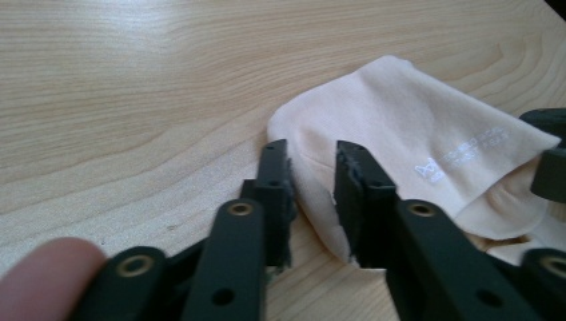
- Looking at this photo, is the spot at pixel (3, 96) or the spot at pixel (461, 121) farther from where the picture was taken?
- the spot at pixel (461, 121)
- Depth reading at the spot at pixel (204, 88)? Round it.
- about 5 inches
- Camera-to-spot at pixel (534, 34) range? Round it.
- about 12 inches
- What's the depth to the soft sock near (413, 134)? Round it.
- about 6 inches
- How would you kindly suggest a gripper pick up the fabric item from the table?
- Gently pinch it by an edge.
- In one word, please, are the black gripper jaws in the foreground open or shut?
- Open
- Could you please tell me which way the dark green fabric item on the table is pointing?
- The fabric item is actually a pale cream-pink, not dark green.
